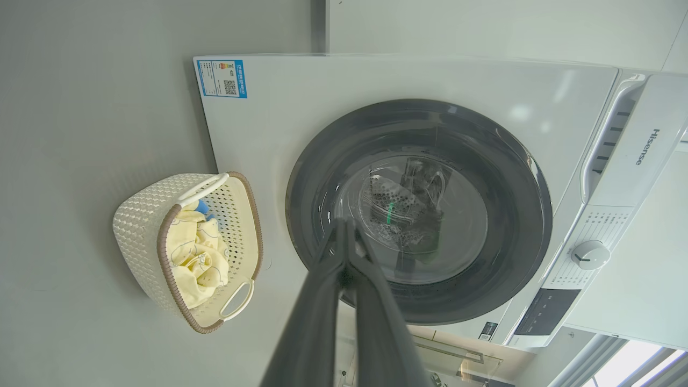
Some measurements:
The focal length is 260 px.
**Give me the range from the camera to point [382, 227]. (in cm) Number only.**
60.3

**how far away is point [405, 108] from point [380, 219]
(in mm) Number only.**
273

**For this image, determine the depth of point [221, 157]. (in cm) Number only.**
55.3

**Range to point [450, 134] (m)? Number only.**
0.419

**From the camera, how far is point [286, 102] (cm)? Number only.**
46.6

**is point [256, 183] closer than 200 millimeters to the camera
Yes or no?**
no

